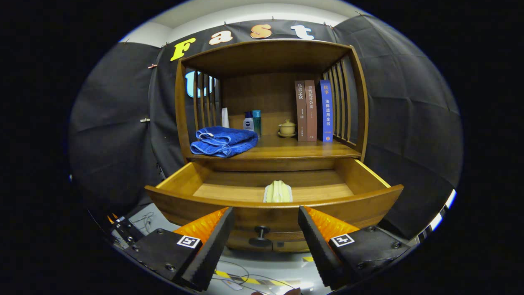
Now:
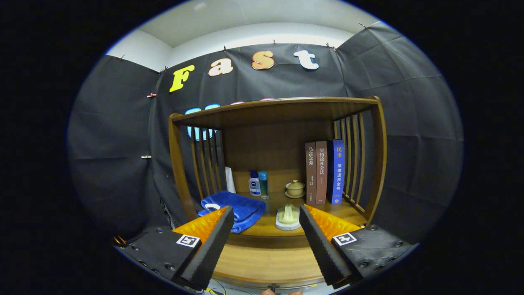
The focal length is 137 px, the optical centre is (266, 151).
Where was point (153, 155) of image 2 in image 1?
[151, 117]
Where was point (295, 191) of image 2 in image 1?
[287, 129]
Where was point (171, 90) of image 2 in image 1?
[172, 59]
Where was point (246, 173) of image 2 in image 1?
[242, 115]
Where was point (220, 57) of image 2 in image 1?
[220, 30]
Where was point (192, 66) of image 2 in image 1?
[194, 39]
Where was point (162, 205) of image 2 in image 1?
[159, 170]
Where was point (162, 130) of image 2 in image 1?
[162, 94]
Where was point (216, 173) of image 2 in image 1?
[213, 115]
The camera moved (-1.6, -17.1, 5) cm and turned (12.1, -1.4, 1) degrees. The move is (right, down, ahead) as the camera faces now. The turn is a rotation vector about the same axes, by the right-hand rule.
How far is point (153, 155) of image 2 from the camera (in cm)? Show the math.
Same point in image 1: (151, 117)
Lens distortion: too large to triangulate
Depth by eye ≈ 95.0 cm
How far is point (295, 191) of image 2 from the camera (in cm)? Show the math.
Same point in image 1: (287, 129)
Lens distortion: too large to triangulate
Depth by eye ≈ 53.3 cm
